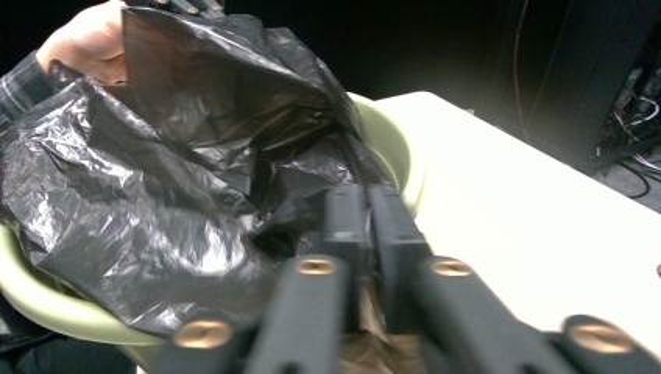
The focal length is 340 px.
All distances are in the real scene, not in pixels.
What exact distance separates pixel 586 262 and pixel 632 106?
1575 mm

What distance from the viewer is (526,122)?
5.136 feet

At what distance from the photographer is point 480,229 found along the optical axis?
404 mm

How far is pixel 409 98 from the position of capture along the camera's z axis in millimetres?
726

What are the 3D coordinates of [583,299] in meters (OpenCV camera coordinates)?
(0.247, 0.108, 0.325)

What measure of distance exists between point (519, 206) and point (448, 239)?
0.120 m

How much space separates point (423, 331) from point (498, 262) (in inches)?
13.42

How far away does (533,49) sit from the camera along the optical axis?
1.406 metres

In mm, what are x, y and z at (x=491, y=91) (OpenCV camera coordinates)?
(745, -444, 1542)

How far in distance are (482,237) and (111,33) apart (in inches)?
16.17

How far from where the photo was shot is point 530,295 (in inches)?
13.08

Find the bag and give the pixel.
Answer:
(178,164)

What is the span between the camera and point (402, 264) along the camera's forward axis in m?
0.078

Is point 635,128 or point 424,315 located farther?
point 635,128

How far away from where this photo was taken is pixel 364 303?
82 mm

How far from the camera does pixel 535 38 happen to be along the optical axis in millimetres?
1385

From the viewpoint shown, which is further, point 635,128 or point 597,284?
point 635,128

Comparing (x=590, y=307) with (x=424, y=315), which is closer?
(x=424, y=315)
